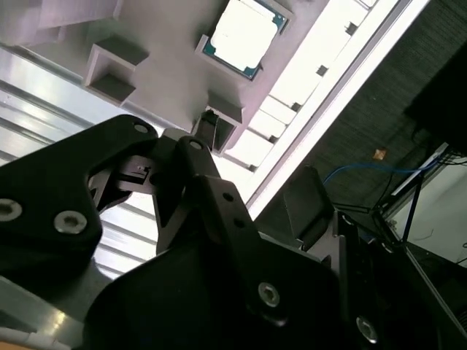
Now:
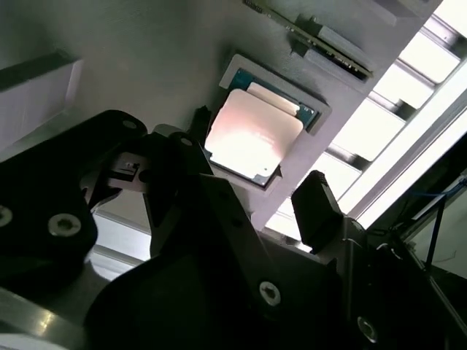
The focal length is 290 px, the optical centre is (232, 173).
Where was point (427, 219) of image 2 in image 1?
[407, 198]
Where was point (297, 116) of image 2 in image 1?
[273, 21]
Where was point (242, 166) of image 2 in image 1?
[236, 60]
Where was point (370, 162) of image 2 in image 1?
[327, 69]
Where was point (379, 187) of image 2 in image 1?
[335, 91]
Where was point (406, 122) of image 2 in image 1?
[351, 36]
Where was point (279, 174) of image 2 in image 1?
[261, 67]
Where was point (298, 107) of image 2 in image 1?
[273, 14]
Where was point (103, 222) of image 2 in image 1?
hidden
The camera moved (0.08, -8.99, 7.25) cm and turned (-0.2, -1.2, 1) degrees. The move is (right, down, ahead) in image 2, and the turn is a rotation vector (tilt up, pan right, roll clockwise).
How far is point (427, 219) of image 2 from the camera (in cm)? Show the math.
Match in image 1: (407, 198)
Lens distortion: small
Without the rotation = (407, 198) rotated by (0.2, 1.2, -1) degrees = (416, 194)
Disparity in y = 194 - 219 = -25 px
Pixels from centre = 194 - 173 = 21 px
Depth = (focal length * move down - pixels from centre * move ahead) / disparity = (290 * (-8.99) - 21 * 7.25) / (-25) = (-2607.1 - 152.25) / (-25) = -2759.35 / (-25) = 110.4 cm
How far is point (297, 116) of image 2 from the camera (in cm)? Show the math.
Match in image 1: (273, 21)
Lens distortion: small
Without the rotation = (273, 21) rotated by (0.2, 1.2, -1) degrees = (277, 18)
Disparity in y = 18 - 116 = -98 px
Pixels from centre = 18 - 173 = -155 px
Depth = (focal length * move down - pixels from centre * move ahead) / disparity = (290 * (-8.99) - (-155) * 7.25) / (-98) = (-2607.1 - (-1123.75)) / (-98) = -1483.35 / (-98) = 15.1 cm
